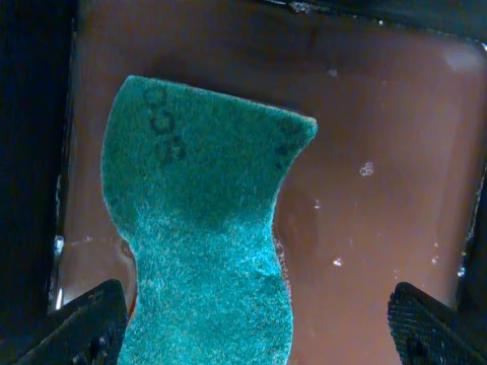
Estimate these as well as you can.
### Looking down the gripper's axis, how far ahead of the tips is the green sponge? Tell me briefly.
That'd be 3.2 cm.

### Looking at the image, how far left or right of the fingertips is the green sponge? Tell me briefly.
About 1.8 cm to the left, I think.

